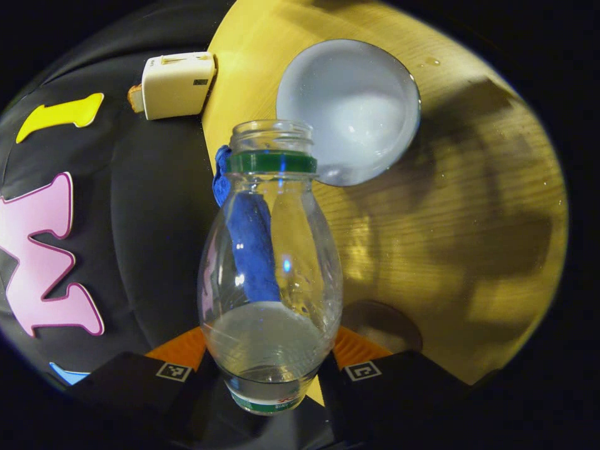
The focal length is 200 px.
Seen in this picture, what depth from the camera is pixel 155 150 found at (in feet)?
1.007

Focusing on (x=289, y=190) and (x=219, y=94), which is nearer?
(x=289, y=190)

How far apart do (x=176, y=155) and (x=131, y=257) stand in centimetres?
25.3

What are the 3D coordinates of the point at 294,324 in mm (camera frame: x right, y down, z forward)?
(-1, 44, 69)

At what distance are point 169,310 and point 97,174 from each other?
1.099 feet

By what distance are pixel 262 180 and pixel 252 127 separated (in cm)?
2.6

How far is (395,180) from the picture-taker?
0.387 ft

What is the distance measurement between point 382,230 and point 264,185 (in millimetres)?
101

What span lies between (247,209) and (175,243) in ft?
1.054

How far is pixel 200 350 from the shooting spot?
73 millimetres

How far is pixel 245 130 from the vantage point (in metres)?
0.070

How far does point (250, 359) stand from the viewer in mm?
65

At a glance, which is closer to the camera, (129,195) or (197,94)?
(129,195)

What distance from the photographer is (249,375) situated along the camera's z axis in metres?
0.064

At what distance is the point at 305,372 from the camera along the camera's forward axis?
0.070 meters

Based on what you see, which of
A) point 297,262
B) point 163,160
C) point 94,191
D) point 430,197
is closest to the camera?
point 297,262

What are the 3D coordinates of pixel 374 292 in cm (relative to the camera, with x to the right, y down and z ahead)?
(6.5, 6.3, 15.4)

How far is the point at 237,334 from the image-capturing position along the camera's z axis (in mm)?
66

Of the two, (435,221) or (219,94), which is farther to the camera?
(219,94)

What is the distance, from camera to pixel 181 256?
12.40 inches

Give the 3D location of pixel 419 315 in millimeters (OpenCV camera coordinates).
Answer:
(96, 76, 119)

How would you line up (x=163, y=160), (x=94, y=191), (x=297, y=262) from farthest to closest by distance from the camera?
(x=163, y=160), (x=94, y=191), (x=297, y=262)

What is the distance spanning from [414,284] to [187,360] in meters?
0.148
